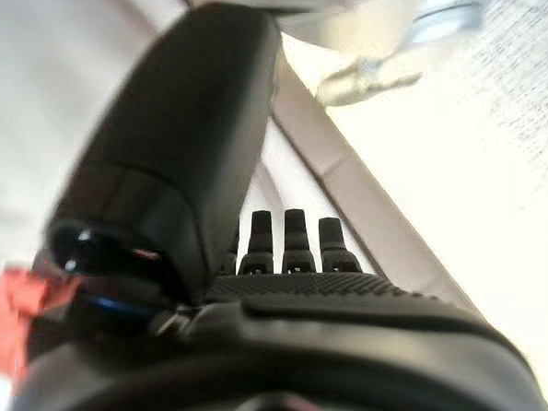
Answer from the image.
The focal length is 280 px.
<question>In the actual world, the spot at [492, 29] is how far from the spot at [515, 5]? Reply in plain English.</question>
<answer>Going straight from the spot at [492, 29] to the spot at [515, 5] covers 4.3 centimetres.</answer>
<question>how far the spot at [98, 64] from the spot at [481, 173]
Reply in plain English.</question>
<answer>The direct distance between the spot at [98, 64] and the spot at [481, 173] works out to 64.8 centimetres.</answer>
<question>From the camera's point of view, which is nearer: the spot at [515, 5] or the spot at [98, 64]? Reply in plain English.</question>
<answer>In this photo, of the spot at [515, 5] and the spot at [98, 64], the one closer to the camera is the spot at [98, 64].</answer>
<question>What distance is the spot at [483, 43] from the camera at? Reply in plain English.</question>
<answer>Seen from the camera, the spot at [483, 43] lies at a depth of 48.1 centimetres.</answer>
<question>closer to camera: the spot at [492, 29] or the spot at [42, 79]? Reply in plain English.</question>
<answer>Between the spot at [492, 29] and the spot at [42, 79], the one more in the foreground is the spot at [42, 79].</answer>
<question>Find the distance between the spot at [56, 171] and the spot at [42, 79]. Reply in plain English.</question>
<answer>A straight line from the spot at [56, 171] to the spot at [42, 79] would be 10.7 centimetres long.</answer>
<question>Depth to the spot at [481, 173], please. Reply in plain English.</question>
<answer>The distance between the lens and the spot at [481, 173] is 54.6 centimetres.</answer>
